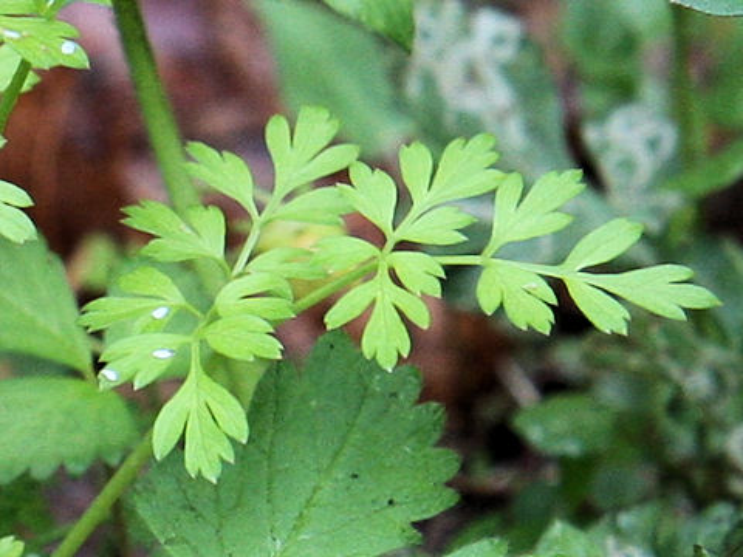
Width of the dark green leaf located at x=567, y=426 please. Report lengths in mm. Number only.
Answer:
9
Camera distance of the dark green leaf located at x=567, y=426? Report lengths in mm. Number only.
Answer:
276
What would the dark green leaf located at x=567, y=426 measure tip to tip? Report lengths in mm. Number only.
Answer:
15
